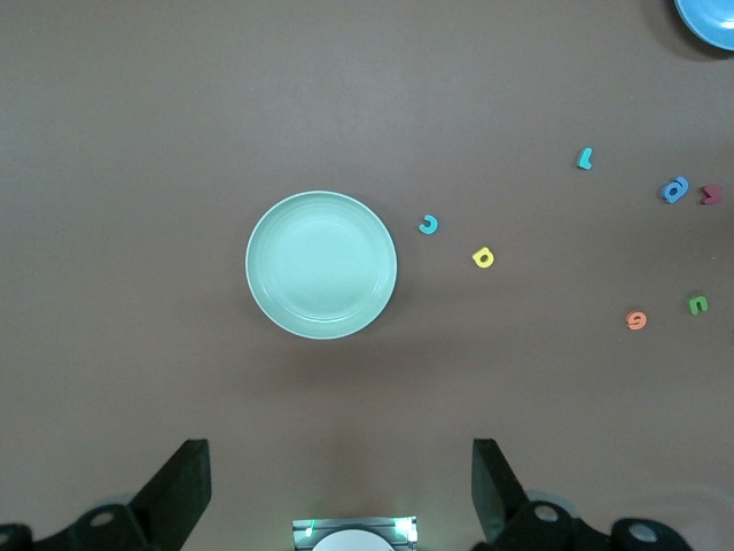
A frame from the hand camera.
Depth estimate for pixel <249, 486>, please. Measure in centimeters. About 68.2 cm from the camera.
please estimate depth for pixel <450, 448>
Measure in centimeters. Pixel <450, 448> sits about 67.1 cm away.
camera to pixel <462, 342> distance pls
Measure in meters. Roughly 0.635 m.
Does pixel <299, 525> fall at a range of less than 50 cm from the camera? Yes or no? no
